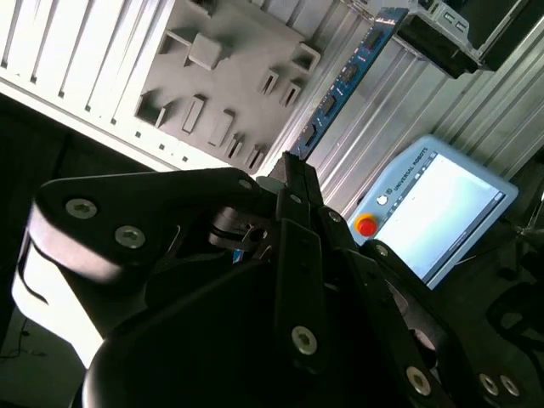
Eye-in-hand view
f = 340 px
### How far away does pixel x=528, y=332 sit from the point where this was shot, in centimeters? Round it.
124

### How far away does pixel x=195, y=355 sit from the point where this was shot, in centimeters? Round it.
6

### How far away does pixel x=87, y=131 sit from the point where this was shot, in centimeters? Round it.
52

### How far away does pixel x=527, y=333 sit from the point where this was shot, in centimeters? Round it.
124

